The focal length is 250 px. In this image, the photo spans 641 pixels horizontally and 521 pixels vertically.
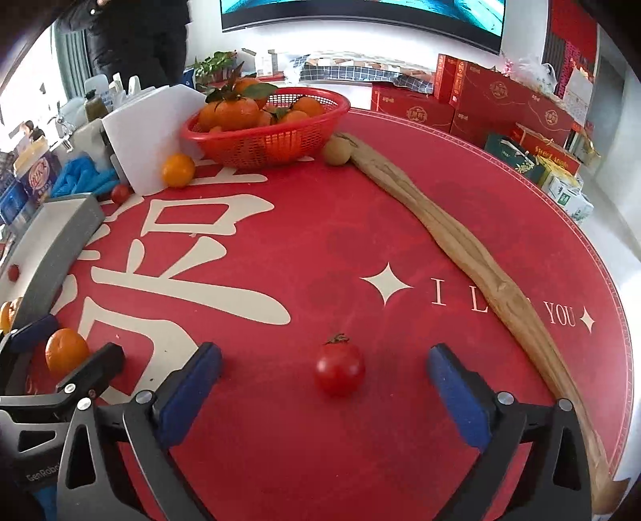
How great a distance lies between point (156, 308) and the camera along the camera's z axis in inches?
4.90

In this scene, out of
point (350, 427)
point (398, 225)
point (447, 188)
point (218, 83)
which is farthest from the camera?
point (218, 83)

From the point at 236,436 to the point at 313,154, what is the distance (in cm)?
23.3

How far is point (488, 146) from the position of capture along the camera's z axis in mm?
857

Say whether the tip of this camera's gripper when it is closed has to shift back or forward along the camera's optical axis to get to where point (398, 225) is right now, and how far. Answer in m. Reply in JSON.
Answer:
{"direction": "forward", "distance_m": 0.034}

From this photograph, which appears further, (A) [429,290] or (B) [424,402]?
(A) [429,290]

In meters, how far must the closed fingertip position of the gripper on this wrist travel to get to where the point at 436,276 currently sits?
0.08

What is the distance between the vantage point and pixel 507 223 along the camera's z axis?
17.2 centimetres

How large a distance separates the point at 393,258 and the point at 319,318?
0.06 metres

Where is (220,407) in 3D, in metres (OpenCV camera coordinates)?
(-0.047, 0.062, 0.096)

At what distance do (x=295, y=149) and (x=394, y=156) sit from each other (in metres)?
0.11

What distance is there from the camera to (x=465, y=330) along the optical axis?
11.7 centimetres

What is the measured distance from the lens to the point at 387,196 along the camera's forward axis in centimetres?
18.3

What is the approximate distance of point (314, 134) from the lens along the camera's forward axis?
182mm

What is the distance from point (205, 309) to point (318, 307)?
6.3 centimetres

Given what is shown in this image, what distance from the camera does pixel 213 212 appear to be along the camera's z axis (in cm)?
17.3

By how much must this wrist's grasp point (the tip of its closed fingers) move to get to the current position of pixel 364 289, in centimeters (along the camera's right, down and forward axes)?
(2.2, -2.8, 0.4)

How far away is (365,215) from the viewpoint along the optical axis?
0.17 m

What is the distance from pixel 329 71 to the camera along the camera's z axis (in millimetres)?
1004

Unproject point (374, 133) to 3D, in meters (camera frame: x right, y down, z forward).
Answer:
(0.062, -0.170, 0.260)

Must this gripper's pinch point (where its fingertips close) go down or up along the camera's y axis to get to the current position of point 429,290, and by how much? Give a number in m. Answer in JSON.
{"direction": "up", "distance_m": 0.027}

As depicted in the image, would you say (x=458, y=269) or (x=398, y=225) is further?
(x=398, y=225)

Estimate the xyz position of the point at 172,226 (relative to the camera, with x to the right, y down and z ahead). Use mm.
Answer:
(-118, -37, 166)

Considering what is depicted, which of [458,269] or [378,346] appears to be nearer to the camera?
[378,346]

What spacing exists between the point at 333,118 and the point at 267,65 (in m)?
1.58

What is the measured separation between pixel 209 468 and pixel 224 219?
159 mm

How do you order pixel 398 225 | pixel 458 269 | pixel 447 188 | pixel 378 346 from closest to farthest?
1. pixel 378 346
2. pixel 458 269
3. pixel 398 225
4. pixel 447 188
